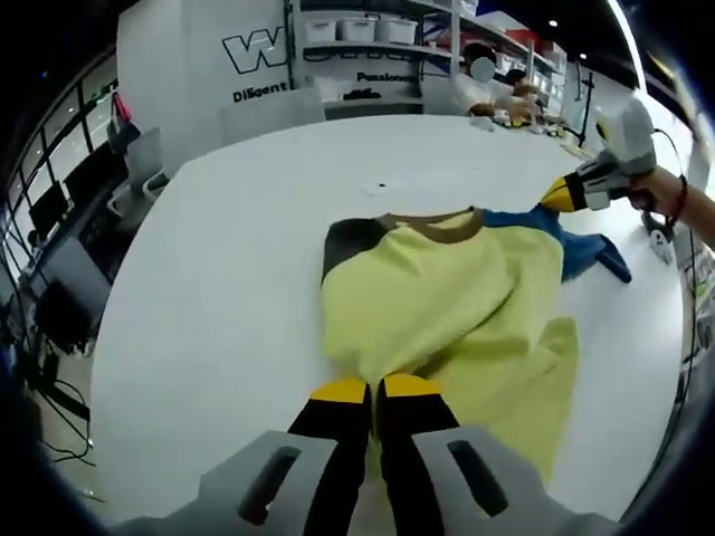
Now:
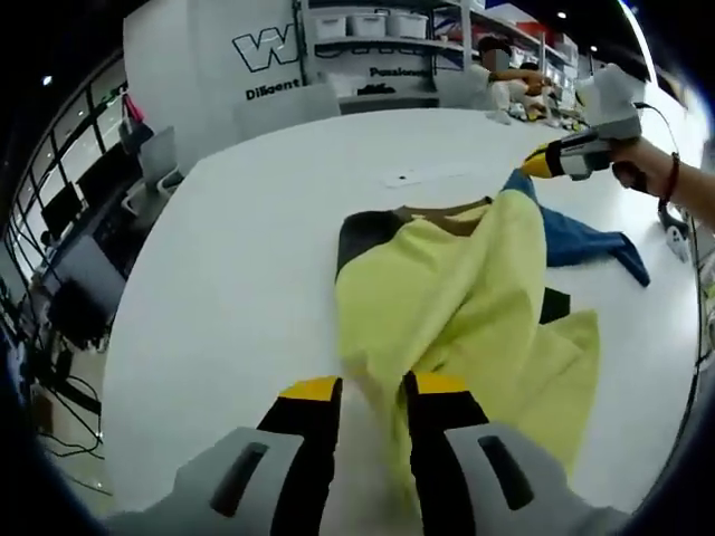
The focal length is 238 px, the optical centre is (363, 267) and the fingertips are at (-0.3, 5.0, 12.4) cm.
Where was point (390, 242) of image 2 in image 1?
[374, 249]
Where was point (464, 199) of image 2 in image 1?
[443, 206]
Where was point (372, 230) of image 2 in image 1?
[357, 237]
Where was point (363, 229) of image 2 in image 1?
[348, 236]
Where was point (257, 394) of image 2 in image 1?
[248, 397]
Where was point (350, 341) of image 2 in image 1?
[338, 344]
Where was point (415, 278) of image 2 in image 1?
[399, 283]
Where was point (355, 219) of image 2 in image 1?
[341, 226]
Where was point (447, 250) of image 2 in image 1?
[430, 257]
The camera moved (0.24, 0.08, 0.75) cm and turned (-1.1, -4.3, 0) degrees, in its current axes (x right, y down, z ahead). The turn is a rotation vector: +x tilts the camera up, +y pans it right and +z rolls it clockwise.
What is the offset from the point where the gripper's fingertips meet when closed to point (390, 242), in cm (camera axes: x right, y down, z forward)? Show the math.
Match in image 1: (374, 249)
Lens distortion: small
Corrected for the turn = (374, 249) rotated by (1.1, 4.3, 0) degrees = (392, 244)
Disparity in x = 392 - 390 = 2 px, too small to triangulate
Estimated depth: about 21.8 cm
Right of the camera = (x - centre x) * depth / focal length = (390 - 363) * 21.8 / 238 = 2.5 cm
Down from the camera = (y - centre y) * depth / focal length = (242 - 267) * 21.8 / 238 = -2.3 cm
Offset = (right, down, depth) - fingertips = (2.5, -2.3, 21.8) - (-0.3, 5.0, 12.4) = (2.8, -7.3, 9.4) cm
Would closing now pinch that exact spot? no
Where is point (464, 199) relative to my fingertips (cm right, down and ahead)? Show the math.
Match in image 1: (443, 206)
Lens distortion: small
Corrected for the turn = (443, 206) rotated by (1.1, 4.3, 0) degrees = (464, 199)
Disparity in x = 464 - 464 = 0 px, too small to triangulate
Estimated depth: about 28.9 cm
Right of the camera: about 13.6 cm
Down from the camera: about -9.2 cm
Offset = (right, down, depth) - fingertips = (13.6, -9.2, 28.9) - (-0.3, 5.0, 12.4) = (13.9, -14.2, 16.5) cm
Would closing now pinch that exact spot? no
